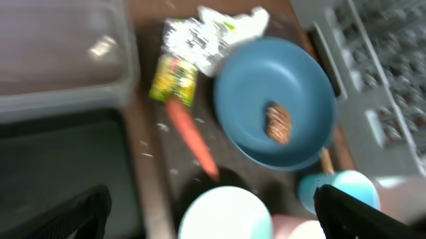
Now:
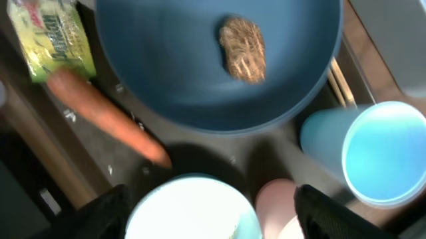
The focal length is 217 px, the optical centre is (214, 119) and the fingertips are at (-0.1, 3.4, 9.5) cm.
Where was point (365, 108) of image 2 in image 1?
[340, 172]
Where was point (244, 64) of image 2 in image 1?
[279, 130]
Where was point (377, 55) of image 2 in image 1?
[348, 155]
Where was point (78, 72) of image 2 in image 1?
[183, 102]
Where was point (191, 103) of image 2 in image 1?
[241, 143]
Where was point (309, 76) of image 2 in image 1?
[313, 150]
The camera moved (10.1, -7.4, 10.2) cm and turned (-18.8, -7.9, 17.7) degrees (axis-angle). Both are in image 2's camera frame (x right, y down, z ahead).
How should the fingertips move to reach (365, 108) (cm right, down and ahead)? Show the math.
Match in image 1: (340, 172)
Lens distortion: small
Corrected for the turn = (340, 172) rotated by (18.8, 7.9, -17.7) degrees = (384, 52)
Disparity in y = 52 - 108 = -56 px
Pixels from centre = 52 - 119 = -67 px
Depth = (focal length · move down - pixels from centre · move ahead) / disparity = (217 · (-7.4) - (-67) · 10.2) / (-56) = (-1605.8 - (-683.4)) / (-56) = -922.4 / (-56) = 16.5 cm
Right of the camera ≈ 11.6 cm
Down from the camera ≈ -0.9 cm
Offset = (right, down, depth) - fingertips = (11.6, -0.9, 16.5) - (-0.1, 3.4, 9.5) = (11.7, -4.3, 7.0) cm
Would the fingertips close on that exact spot? no
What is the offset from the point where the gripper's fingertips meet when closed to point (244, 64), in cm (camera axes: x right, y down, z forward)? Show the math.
Match in image 1: (279, 130)
Lens distortion: small
Corrected for the turn = (279, 130) rotated by (18.8, 7.9, -17.7) degrees = (306, 29)
Disparity in x = 306 - 244 = 62 px
Pixels from centre = 306 - 214 = 92 px
Depth = (focal length · move right - pixels from centre · move ahead) / disparity = (217 · 10.1 - 92 · 10.2) / 62 = (2191.7 - 938.4) / 62 = 1253.3 / 62 = 20.2 cm
Right of the camera = (x - centre x) · depth / focal length = (244 - 214) · 20.2 / 217 = 2.8 cm
Down from the camera = (y - centre y) · depth / focal length = (64 - 119) · 20.2 / 217 = -5.1 cm
Offset = (right, down, depth) - fingertips = (2.8, -5.1, 20.2) - (-0.1, 3.4, 9.5) = (2.9, -8.5, 10.7) cm
Would the fingertips close on that exact spot? no
